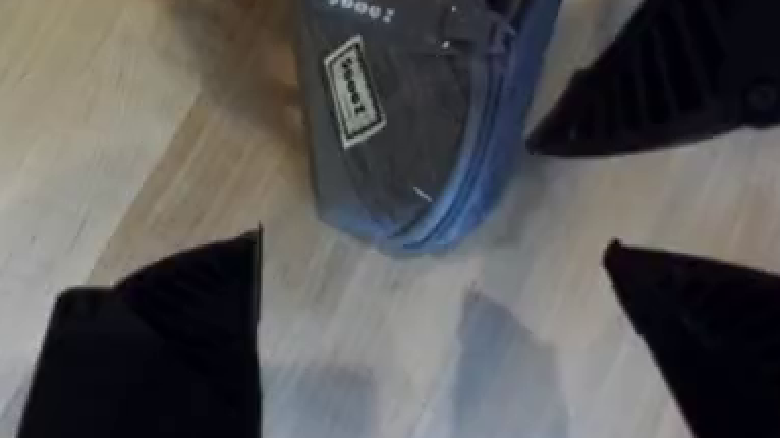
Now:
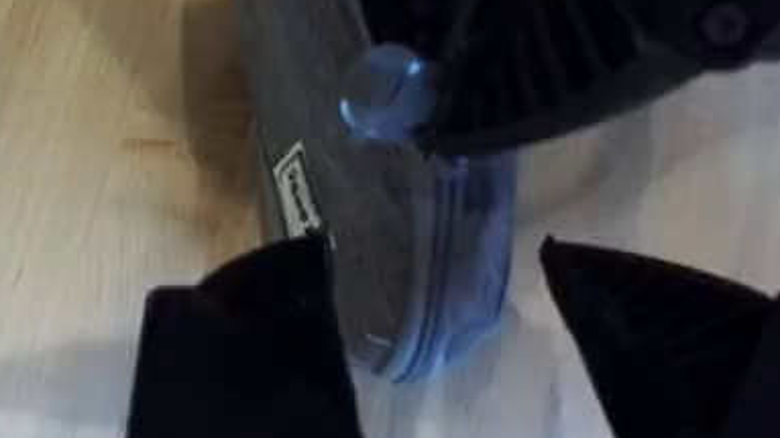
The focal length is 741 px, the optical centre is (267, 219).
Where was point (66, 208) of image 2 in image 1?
[76, 31]
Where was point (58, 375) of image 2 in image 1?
[36, 170]
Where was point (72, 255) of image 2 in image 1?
[73, 72]
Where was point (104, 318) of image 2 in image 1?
[89, 131]
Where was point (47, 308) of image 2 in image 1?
[40, 111]
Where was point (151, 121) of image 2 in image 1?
out of view
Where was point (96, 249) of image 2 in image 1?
[96, 72]
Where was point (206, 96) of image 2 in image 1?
out of view
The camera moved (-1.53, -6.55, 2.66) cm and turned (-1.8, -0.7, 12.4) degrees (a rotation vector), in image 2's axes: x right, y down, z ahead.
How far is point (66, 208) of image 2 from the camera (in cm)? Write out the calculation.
In image 1: (76, 31)
Lens distortion: small
Without the rotation = (76, 31) rotated by (1.8, 0.7, -12.4) degrees = (46, 52)
Disparity in y = 52 - 208 = -156 px
Pixels from centre = 52 - 219 = -167 px
Depth = (focal length · move down - pixels from centre · move ahead) / disparity = (741 · (-6.55) - (-167) · 2.66) / (-156) = (-4853.55 - (-444.22)) / (-156) = -4409.33 / (-156) = 28.3 cm
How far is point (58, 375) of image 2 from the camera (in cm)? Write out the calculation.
In image 1: (36, 170)
Lens distortion: small
Without the rotation = (36, 170) rotated by (1.8, 0.7, -12.4) degrees = (38, 197)
Disparity in y = 197 - 375 = -178 px
Pixels from centre = 197 - 219 = -22 px
Depth = (focal length · move down - pixels from centre · move ahead) / disparity = (741 · (-6.55) - (-22) · 2.66) / (-178) = (-4853.55 - (-58.52)) / (-178) = -4795.03 / (-178) = 26.9 cm
